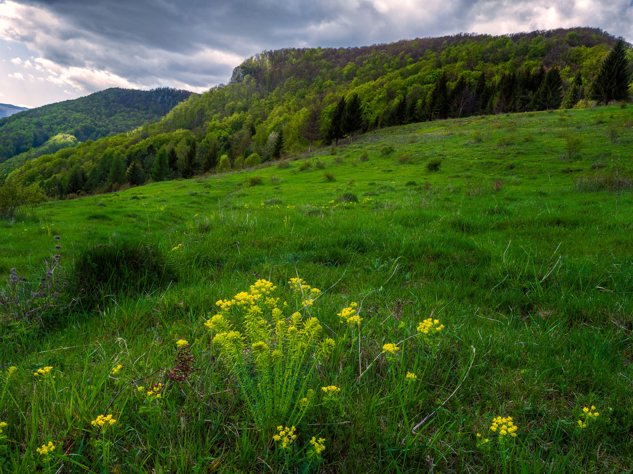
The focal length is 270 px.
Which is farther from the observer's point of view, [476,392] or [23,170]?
[23,170]

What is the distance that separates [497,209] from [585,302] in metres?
5.17

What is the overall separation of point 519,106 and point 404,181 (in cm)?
5975

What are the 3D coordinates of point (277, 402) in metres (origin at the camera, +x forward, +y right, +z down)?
(1.21, -0.18, 0.74)

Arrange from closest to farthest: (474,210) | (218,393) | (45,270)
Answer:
(218,393)
(45,270)
(474,210)

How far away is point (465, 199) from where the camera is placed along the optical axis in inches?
367

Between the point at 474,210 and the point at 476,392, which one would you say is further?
the point at 474,210

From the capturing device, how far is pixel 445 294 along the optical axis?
2.93 meters

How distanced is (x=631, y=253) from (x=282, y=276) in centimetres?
493

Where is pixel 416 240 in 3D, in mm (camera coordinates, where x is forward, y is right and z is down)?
(4297, 1594, 60)

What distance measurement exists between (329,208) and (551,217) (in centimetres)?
526

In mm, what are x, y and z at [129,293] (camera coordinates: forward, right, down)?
(2807, -1944, 588)

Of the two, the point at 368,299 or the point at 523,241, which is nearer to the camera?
the point at 368,299

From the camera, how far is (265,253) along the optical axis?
4.13 metres

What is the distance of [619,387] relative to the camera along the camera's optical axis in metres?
1.56

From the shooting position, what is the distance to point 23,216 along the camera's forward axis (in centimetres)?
1098

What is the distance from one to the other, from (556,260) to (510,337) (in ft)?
7.72

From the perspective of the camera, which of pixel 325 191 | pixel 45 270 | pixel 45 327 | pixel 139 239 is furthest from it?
pixel 325 191

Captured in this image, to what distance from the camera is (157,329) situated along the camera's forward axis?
6.97 ft

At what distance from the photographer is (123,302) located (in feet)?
8.05

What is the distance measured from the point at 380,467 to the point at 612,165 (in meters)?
21.0

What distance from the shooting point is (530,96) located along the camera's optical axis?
55.6 m

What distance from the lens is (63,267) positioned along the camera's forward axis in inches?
122
